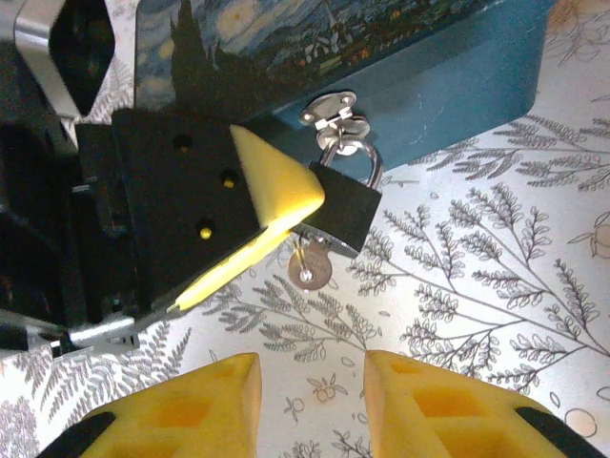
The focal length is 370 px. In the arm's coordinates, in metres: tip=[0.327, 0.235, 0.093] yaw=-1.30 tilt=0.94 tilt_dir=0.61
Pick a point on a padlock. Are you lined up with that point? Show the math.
Padlock: pixel (341, 221)
Going straight down, the gripper lands at: (388, 380)
Gap right in the picture ≈ 0.001 m
Gap up in the picture ≈ 0.053 m
Picture right, in the arm's axes = (cos(yaw), sin(yaw)) = (cos(-1.30), sin(-1.30)) = (0.267, -0.964)
Picture up, in the arm's axes = (-sin(yaw), cos(yaw)) = (0.964, 0.267)
Move = gap right × picture right + gap up × picture up = 0.001 × (0.267, -0.964) + 0.053 × (0.964, 0.267) = (0.051, 0.013) m
New position = tip + move = (0.327, 0.235) + (0.051, 0.013) = (0.378, 0.248) m
Distance to move = √(0.051² + 0.013²) = 0.053 m
Lined up (within 0.02 m)? 0.053 ≥ 0.02, so no
